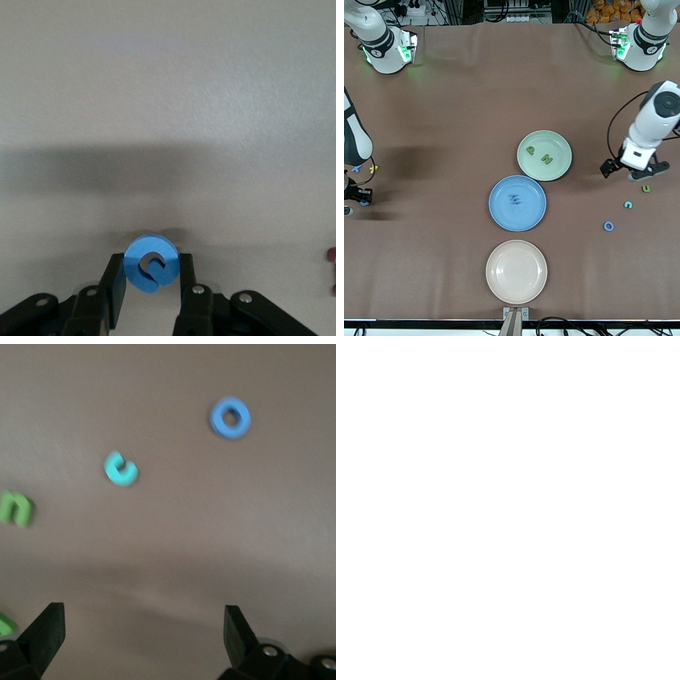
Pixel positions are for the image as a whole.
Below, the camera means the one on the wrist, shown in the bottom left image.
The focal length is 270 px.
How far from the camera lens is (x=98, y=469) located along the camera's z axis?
22.8cm

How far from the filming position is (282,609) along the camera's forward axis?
0.250m

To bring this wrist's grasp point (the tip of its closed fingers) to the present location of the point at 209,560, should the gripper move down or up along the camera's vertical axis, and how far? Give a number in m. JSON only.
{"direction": "up", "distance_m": 0.021}

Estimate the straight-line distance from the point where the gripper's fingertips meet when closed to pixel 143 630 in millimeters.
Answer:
82

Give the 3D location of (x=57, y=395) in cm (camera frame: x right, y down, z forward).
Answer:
(-9.2, -9.7, 22.4)

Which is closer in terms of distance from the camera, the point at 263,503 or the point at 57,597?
the point at 57,597

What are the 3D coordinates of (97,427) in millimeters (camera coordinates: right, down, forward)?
(-59, -71, 228)

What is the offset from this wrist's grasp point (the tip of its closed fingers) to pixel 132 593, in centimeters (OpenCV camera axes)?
(-1.7, 0.6, 7.0)

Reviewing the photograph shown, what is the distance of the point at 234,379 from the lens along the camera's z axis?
0.792 ft

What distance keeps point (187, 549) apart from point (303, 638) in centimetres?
13.9

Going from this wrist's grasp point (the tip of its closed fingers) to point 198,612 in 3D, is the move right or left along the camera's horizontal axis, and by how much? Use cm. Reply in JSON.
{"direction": "right", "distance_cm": 4.1}

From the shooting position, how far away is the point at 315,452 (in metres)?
0.252

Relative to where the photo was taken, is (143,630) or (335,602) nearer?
(143,630)

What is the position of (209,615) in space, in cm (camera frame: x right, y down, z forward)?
(3.7, 9.2, 24.1)

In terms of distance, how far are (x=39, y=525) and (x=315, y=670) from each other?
210 millimetres

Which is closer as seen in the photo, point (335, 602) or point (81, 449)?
point (81, 449)

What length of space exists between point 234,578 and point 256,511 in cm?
6.4

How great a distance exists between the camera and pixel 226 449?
0.241m

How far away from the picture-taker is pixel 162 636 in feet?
0.776

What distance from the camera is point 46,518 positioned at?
22.4 centimetres

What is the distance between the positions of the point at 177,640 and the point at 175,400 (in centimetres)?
21.0

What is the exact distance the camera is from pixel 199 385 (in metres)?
0.238

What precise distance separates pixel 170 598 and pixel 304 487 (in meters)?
0.158

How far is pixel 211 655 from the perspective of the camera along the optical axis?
0.794ft
